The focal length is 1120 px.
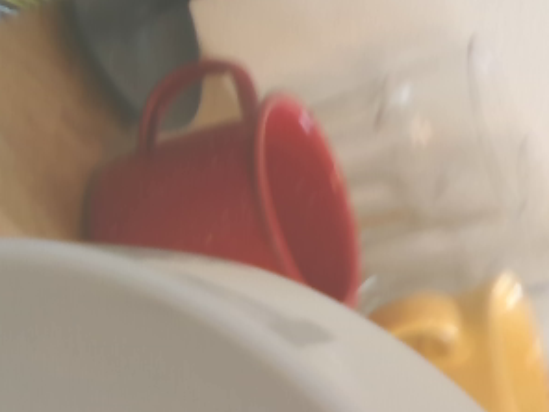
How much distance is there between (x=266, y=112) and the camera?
1.311ft

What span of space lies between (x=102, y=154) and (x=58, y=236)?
0.179 feet

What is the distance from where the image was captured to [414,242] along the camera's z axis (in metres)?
0.534

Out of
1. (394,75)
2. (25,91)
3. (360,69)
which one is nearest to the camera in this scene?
(25,91)

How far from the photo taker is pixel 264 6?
0.566m

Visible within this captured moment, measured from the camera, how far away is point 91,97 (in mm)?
448

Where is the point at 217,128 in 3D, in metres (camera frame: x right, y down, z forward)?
(-0.020, -0.028, 0.411)

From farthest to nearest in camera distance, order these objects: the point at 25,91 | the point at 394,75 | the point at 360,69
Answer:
the point at 360,69 → the point at 394,75 → the point at 25,91

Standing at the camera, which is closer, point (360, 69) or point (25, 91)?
point (25, 91)

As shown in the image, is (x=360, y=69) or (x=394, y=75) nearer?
(x=394, y=75)

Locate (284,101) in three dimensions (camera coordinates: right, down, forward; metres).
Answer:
(0.004, -0.038, 0.417)

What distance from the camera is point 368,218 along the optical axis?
0.516 metres

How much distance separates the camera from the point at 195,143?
408 millimetres

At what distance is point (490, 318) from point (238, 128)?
157 millimetres

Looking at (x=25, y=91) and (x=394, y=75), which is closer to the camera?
(x=25, y=91)

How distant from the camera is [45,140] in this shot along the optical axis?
1.343ft

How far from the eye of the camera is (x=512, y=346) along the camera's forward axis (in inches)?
20.82

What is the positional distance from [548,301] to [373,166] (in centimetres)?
13.6

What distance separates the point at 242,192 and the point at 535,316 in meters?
0.244

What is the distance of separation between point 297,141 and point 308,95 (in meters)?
0.134

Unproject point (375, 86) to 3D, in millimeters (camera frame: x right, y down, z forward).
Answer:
(45, -53, 506)

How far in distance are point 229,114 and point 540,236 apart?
0.164m

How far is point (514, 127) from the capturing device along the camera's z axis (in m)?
0.548
